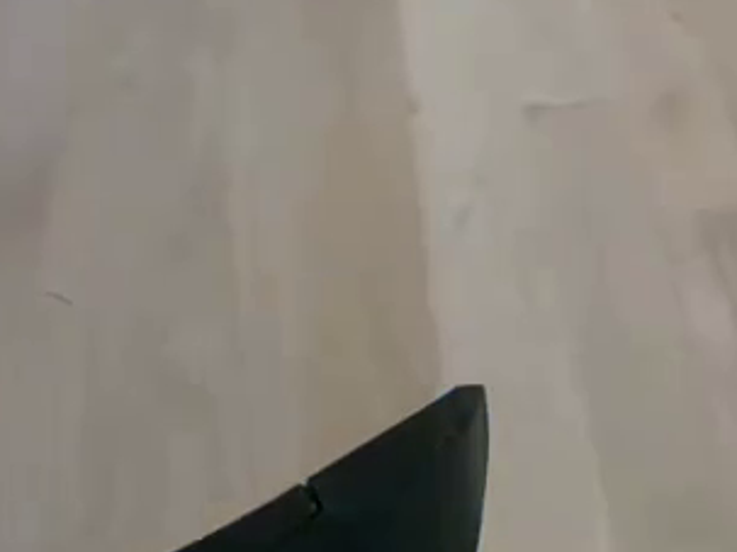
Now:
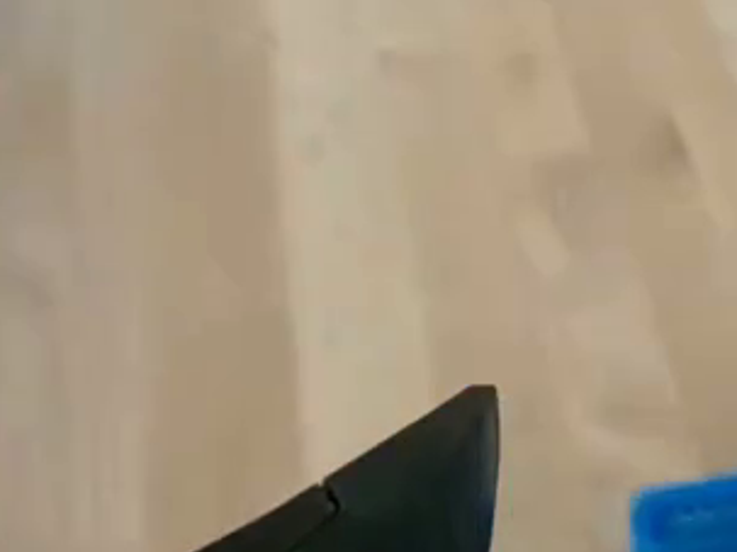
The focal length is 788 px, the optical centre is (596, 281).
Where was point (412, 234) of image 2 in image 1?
[567, 308]
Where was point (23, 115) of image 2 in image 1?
[182, 208]
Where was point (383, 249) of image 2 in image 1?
[537, 327]
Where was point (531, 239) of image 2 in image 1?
[696, 305]
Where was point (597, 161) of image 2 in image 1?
out of view
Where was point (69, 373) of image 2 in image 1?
[233, 482]
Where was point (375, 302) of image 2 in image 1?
[533, 389]
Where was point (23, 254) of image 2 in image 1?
[186, 355]
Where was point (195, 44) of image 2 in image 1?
[340, 117]
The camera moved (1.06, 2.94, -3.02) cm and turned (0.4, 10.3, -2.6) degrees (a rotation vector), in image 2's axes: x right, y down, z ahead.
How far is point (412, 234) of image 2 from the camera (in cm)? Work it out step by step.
Same point in image 1: (567, 308)
Lens distortion: small
Corrected for the turn = (567, 308) rotated by (-0.4, -10.3, 2.6) degrees = (421, 310)
Shift in y = 310 - 234 = 76 px
Pixels from centre = 310 - 281 = 29 px
Depth = (focal length * move down - pixels from centre * move ahead) / shift = (788 * 2.94 - 29 * (-3.02)) / 76 = (2316.72 - (-87.58)) / 76 = 2404.3 / 76 = 31.6 cm
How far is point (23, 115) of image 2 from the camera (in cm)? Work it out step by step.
Same point in image 1: (182, 208)
Lens distortion: too large to triangulate
Depth by eye: about 29.9 cm
